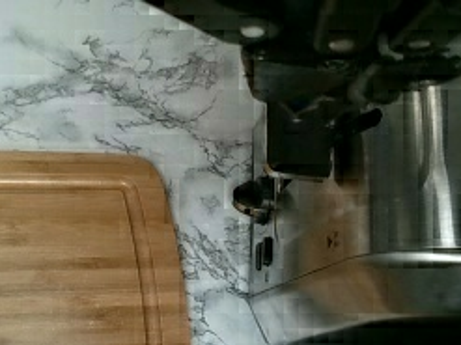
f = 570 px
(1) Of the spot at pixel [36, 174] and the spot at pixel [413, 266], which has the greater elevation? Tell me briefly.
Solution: It's the spot at pixel [413, 266].
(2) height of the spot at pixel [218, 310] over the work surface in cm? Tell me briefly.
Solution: Its height is 0.0 centimetres.
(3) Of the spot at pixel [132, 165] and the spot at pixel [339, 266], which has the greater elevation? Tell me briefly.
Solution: It's the spot at pixel [339, 266].
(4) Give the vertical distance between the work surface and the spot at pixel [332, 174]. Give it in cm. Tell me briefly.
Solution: Its height is 14.8 centimetres.
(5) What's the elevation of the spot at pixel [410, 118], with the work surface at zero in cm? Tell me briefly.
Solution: It's 17.9 centimetres up.
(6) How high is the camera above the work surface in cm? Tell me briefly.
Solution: The camera is at 36.1 centimetres.
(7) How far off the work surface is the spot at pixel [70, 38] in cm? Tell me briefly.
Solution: Its height is 0.0 centimetres.
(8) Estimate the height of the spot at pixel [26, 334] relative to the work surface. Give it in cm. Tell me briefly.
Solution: Its height is 2.0 centimetres.
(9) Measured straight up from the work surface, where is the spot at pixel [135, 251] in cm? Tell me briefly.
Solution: It's 1.9 centimetres up.
